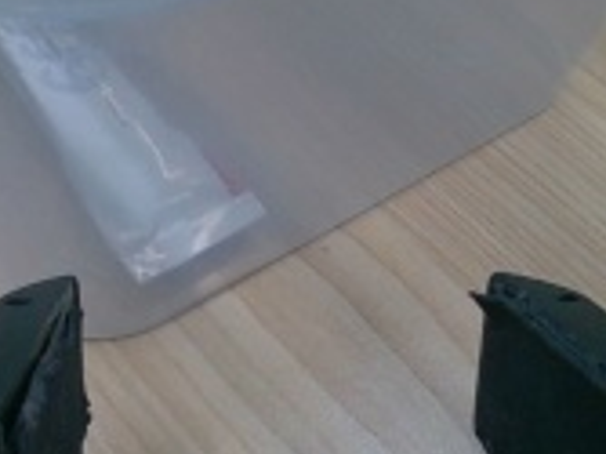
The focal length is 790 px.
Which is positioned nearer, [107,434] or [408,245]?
[107,434]

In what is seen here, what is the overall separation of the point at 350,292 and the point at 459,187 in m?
0.045

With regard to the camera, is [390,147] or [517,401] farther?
[390,147]

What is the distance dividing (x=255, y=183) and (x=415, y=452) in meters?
0.065

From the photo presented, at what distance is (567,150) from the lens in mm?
220

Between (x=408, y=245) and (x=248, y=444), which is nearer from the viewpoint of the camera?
(x=248, y=444)

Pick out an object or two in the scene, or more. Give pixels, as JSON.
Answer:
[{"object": "small clear packet", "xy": [150, 176]}]

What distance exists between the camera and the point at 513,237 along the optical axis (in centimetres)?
19.9

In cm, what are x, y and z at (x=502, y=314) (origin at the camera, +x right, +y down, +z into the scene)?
(2.3, 1.0, 9.6)

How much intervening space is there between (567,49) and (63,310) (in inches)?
6.27

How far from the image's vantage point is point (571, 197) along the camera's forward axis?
0.689ft

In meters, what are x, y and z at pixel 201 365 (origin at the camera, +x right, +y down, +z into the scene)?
(-0.022, 0.029, 0.164)

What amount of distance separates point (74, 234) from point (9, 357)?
0.294 ft

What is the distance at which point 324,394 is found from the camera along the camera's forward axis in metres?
0.165

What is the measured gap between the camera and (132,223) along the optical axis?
0.169m

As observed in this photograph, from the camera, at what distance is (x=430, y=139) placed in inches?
7.56

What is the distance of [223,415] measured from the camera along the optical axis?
6.23 inches

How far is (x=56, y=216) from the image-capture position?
163 millimetres
